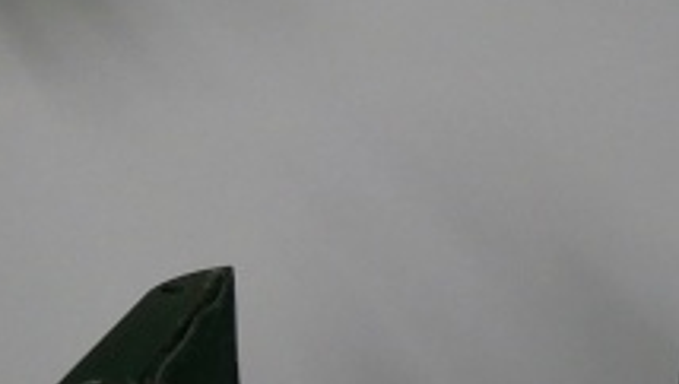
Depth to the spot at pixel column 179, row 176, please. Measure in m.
0.224 m from the camera.
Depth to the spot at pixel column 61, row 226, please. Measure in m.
0.218 m from the camera.
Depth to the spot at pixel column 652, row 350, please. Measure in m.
0.163 m from the camera.
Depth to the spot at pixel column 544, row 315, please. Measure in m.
0.174 m from the camera.
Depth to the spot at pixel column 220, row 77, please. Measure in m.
0.250 m from the camera.
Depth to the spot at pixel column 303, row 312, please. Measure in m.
0.186 m from the camera.
